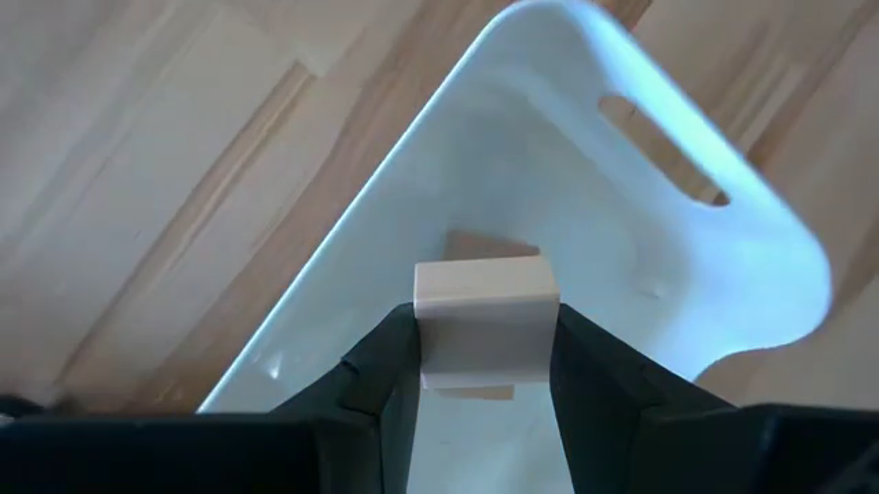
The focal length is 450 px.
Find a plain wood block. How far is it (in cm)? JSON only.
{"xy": [486, 299], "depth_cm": 9.3}
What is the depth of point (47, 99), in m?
0.153
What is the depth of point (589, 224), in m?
0.207
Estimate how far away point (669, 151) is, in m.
0.213
